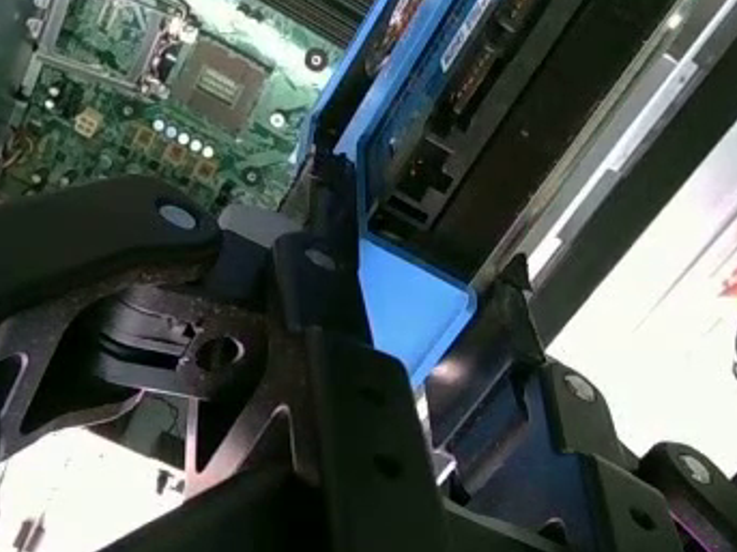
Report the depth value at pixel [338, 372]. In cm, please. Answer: approximately 9.1 centimetres
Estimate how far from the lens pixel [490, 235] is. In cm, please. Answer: approximately 14.4 centimetres
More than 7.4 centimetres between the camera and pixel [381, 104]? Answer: yes
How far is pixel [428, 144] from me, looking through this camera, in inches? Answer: approximately 5.5 inches
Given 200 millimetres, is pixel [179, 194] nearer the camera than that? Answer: yes
